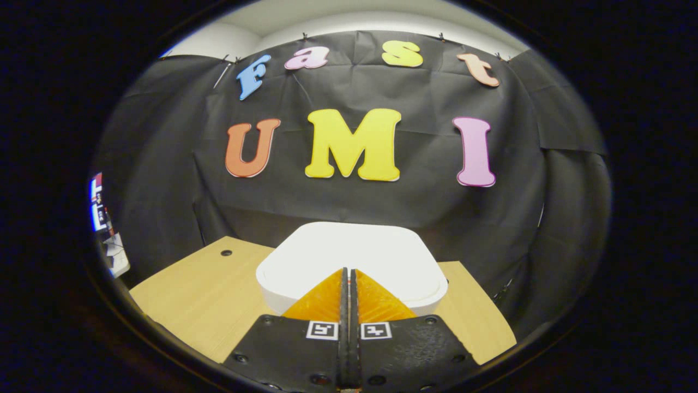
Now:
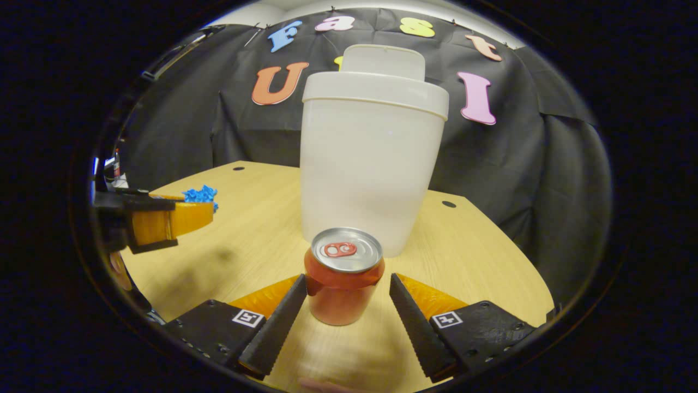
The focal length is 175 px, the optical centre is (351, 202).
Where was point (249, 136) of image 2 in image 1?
[230, 211]
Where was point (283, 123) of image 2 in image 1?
[262, 203]
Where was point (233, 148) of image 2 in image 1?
[218, 221]
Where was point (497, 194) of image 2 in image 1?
[494, 251]
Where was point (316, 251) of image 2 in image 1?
out of view
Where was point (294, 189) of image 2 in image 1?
hidden
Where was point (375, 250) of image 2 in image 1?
out of view
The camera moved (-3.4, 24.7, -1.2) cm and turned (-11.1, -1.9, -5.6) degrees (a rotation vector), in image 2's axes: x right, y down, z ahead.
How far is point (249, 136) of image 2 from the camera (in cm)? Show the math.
Same point in image 1: (230, 211)
Lens distortion: too large to triangulate
Depth by eye ≈ 73.5 cm
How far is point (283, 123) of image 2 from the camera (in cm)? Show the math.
Same point in image 1: (262, 203)
Lens distortion: too large to triangulate
Depth by eye ≈ 68.6 cm
